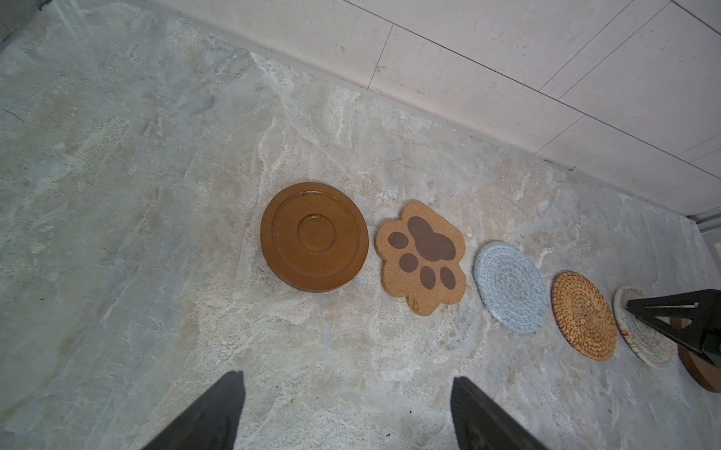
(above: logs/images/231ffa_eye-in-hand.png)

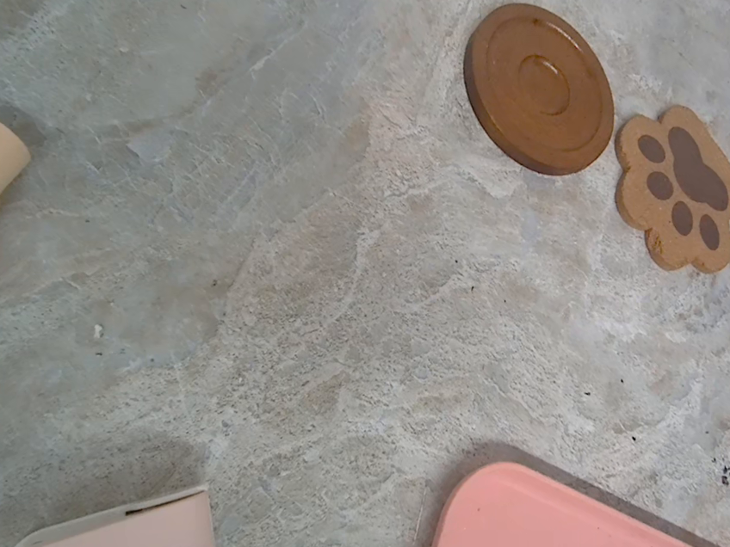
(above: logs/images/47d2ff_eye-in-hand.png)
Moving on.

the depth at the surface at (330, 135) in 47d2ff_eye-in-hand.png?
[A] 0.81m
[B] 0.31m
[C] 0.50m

B

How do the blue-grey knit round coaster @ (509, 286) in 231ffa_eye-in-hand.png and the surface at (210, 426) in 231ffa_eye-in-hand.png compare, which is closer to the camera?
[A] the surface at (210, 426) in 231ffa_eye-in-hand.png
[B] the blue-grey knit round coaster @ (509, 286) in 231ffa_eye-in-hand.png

A

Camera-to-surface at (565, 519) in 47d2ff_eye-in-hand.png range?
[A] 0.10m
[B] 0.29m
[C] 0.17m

B

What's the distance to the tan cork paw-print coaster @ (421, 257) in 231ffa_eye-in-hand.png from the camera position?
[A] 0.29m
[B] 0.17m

A

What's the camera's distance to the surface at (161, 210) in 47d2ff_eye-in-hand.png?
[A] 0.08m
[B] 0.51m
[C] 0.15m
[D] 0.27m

D

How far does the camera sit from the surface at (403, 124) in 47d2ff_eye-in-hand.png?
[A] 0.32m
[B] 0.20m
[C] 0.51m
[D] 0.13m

A

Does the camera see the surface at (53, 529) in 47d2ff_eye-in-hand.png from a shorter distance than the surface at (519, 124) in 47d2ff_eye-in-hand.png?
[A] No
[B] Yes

B

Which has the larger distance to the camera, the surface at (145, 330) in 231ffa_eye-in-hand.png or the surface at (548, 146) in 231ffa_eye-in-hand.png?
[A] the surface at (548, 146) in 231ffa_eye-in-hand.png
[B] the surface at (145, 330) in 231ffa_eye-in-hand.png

A

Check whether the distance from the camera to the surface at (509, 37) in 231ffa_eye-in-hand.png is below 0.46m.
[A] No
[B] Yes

B

